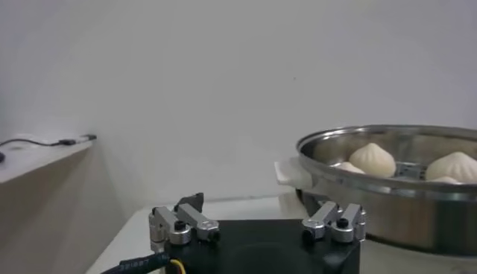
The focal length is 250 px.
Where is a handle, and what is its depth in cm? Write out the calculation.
Pixel: (294, 177)
Edges: (276, 177), (307, 171)
Apparent size = sqrt((307 - 276)**2 + (177 - 171)**2) = 32 px
True size ~ 4.2 cm
Depth = focal length * true size / apparent size = 250 * 4.2 / 32 = 32.8 cm
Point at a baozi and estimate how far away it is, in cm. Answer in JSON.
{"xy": [371, 159], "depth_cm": 41.5}
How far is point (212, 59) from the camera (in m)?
0.621
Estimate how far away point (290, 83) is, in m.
0.631
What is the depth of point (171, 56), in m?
0.620
